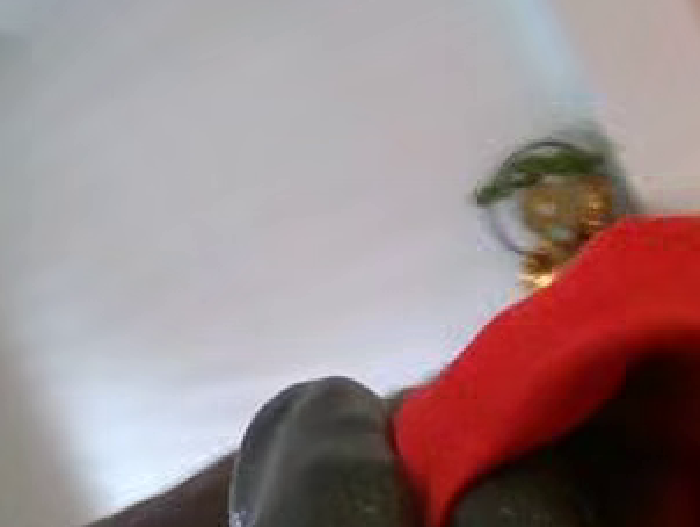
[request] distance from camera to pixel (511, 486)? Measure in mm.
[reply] The depth is 63 mm.
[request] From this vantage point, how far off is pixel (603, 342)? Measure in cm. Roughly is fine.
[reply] Maybe 7 cm.
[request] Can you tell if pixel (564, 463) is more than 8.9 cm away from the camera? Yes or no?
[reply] no
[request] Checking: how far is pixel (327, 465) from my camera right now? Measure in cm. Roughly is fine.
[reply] Its depth is about 7 cm.
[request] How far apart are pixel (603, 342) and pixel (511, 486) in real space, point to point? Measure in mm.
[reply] Around 13 mm.
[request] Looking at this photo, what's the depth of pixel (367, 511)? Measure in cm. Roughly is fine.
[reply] Somewhere near 6 cm.
